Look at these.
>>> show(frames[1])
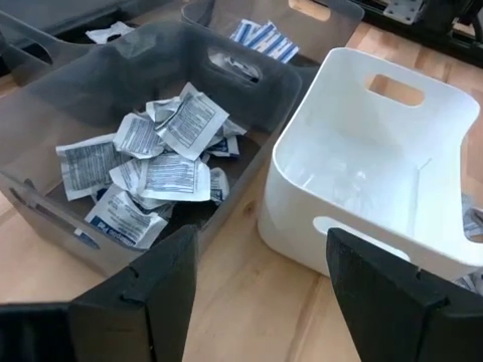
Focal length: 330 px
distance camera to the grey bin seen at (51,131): 23.4 centimetres
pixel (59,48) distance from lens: 23.9 centimetres
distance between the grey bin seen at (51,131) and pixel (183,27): 14.4 centimetres
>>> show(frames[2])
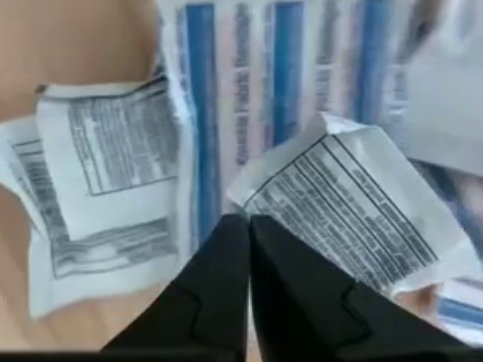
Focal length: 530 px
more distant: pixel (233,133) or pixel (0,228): pixel (0,228)
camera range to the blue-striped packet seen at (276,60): 11.4 centimetres
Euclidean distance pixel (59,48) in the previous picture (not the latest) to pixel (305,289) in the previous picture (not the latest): 25.6 centimetres
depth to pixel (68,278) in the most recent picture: 13.3 centimetres
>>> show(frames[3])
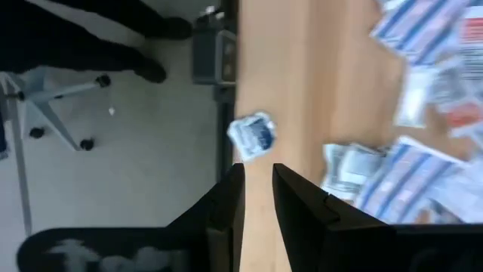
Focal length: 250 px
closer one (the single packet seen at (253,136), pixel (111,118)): the single packet seen at (253,136)
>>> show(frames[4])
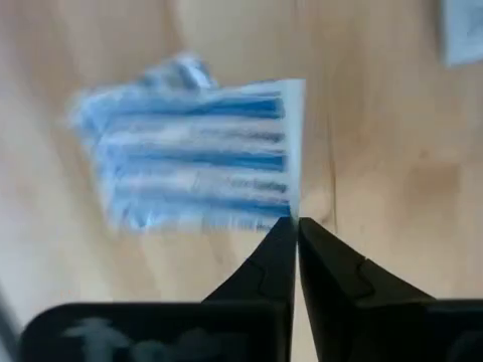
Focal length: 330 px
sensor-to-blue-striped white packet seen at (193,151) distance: 12.7 centimetres
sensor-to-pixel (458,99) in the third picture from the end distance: 11.9 centimetres
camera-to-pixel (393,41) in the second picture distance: 11.5 centimetres
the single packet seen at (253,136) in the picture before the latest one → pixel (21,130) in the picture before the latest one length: 169.1 centimetres
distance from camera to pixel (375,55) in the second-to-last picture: 21.3 centimetres
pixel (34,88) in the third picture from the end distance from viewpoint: 12.9 centimetres
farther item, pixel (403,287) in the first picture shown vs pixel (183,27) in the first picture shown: pixel (183,27) in the first picture shown
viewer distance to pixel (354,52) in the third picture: 21.8 centimetres
